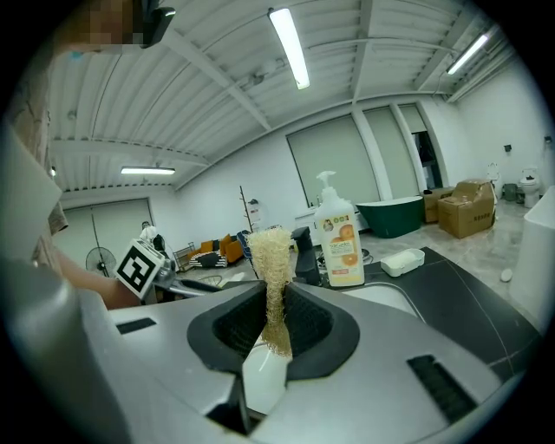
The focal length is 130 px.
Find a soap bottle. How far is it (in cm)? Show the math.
Location: (336, 241)
Opposite edges: (318, 233), (356, 225)
Size in the image = sqrt((356 - 318)**2 + (233 - 225)**2) = 39 px
Actual size ~ 9.4 cm
Depth = focal length * actual size / size in the image = 130 * 9.4 / 39 = 31.3 cm
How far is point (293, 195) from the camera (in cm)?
299.7
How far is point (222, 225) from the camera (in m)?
3.69
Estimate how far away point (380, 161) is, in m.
2.26
